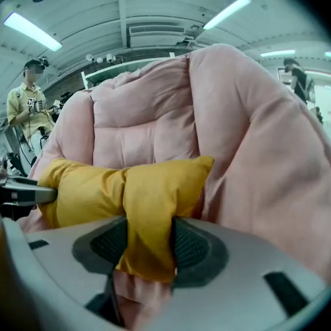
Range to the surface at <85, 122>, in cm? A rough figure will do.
27 cm
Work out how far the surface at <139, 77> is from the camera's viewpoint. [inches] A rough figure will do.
9 in
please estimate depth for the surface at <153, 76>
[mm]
218 mm
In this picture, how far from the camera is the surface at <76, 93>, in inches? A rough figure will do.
11 in
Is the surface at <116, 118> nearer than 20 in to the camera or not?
yes
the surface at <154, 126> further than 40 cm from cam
no
